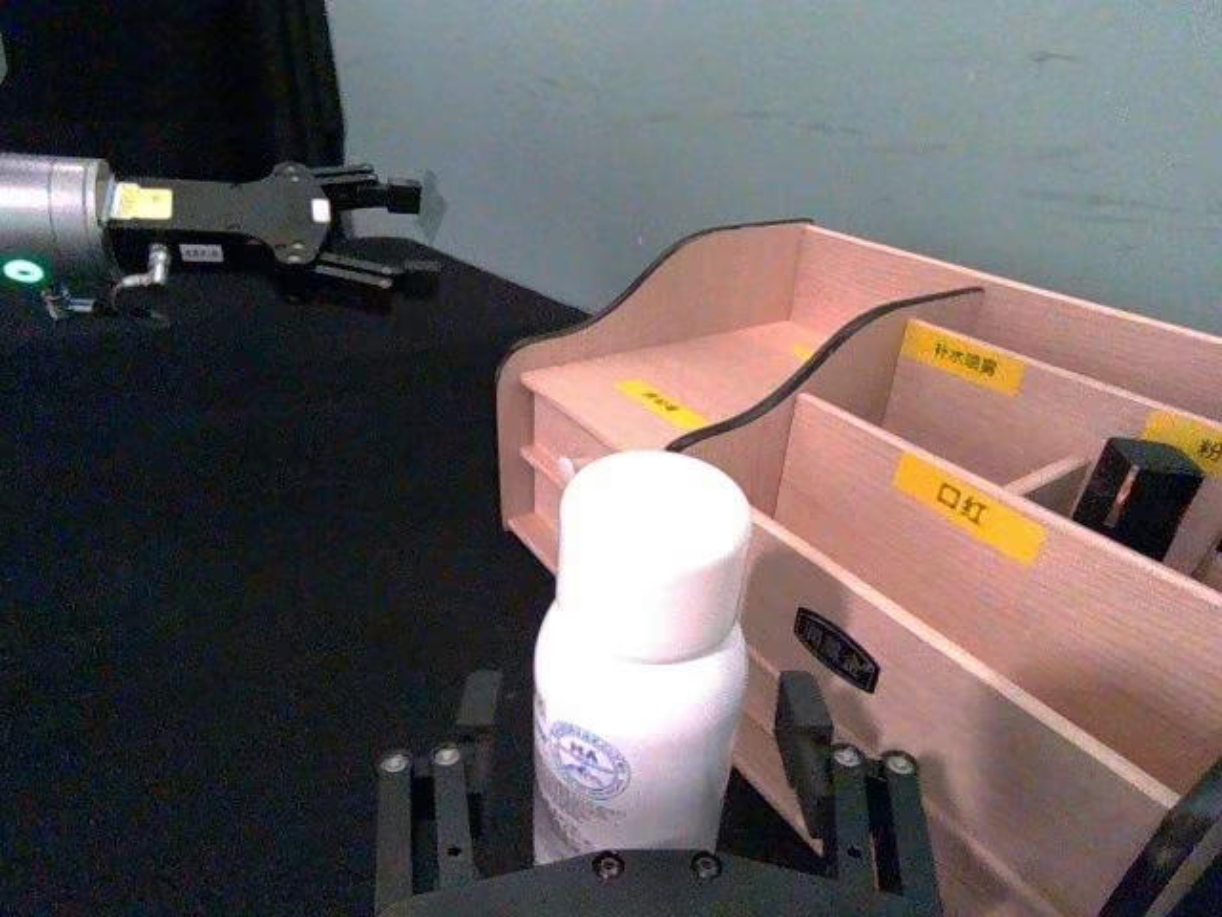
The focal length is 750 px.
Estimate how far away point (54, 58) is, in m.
0.749
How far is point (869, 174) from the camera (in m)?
0.445
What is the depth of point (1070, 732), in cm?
16.3
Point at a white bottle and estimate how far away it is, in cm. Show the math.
Position in the image: (640, 652)
Endpoints: (535, 661), (747, 666)
Size in pixels = sqrt((747 - 535)^2 + (666 - 661)^2) = 212 px
True size: about 4.1 cm
Distance from the camera = focal length * true size / size in pixels = 750 * 4.1 / 212 = 14.5 cm
